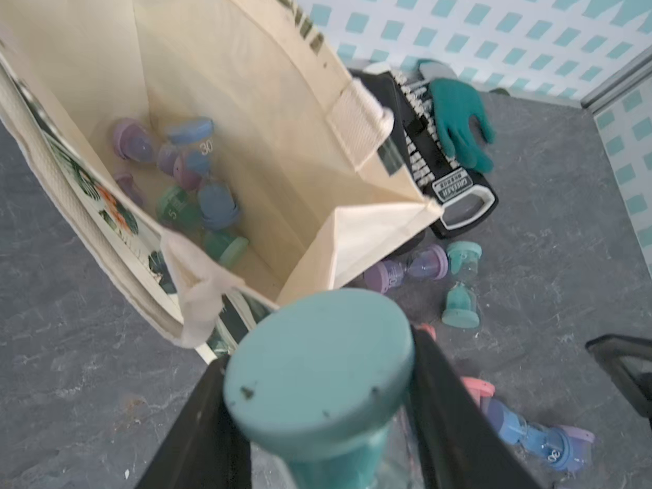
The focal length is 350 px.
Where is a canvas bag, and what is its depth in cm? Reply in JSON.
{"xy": [163, 38], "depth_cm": 28.5}
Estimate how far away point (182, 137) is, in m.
0.346
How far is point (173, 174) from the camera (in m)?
0.362
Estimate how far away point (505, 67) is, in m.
0.587
